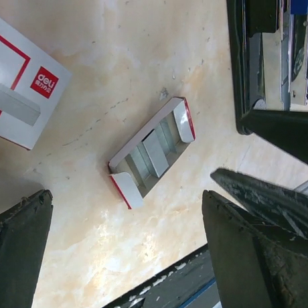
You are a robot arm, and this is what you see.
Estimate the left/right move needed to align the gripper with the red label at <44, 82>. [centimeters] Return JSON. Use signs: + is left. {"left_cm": 3.4}
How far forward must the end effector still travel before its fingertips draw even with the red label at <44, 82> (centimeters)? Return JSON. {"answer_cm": 2.0}
